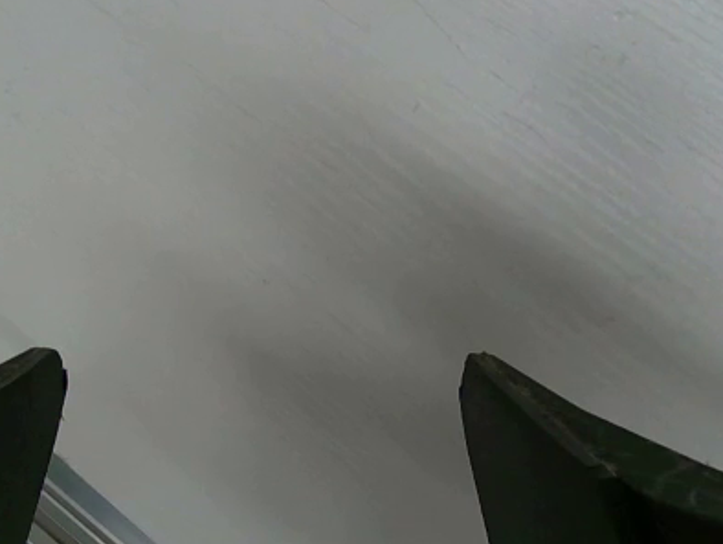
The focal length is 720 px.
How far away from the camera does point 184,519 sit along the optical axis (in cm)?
29.0

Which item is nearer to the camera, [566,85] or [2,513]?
[2,513]

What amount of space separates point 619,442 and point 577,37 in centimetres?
13.9

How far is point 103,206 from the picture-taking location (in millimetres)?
263

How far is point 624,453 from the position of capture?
0.093m

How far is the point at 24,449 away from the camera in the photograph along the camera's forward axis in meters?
0.125

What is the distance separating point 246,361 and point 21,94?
0.434 ft

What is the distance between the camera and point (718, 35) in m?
0.194

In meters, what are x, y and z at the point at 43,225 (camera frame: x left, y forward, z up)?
(0.126, 0.273, 0.019)

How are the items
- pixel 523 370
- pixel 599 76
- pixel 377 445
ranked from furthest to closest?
1. pixel 377 445
2. pixel 523 370
3. pixel 599 76

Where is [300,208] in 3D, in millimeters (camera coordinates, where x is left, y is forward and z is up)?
(21, 240, 21)

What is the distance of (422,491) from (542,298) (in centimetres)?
8.1

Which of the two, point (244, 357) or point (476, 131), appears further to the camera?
point (244, 357)

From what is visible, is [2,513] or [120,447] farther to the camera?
[120,447]

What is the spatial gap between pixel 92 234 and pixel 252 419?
9.3cm

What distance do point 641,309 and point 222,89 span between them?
14.7 cm

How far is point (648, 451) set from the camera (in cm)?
9.5

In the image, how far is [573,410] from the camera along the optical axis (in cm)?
11.0

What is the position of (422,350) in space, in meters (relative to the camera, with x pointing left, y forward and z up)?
(-0.020, 0.240, -0.026)

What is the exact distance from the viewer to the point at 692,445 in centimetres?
22.2

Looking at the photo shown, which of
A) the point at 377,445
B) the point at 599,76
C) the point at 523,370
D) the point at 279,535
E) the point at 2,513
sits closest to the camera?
the point at 2,513

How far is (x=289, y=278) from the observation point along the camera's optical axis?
248mm

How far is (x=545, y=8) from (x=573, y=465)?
14.9 cm
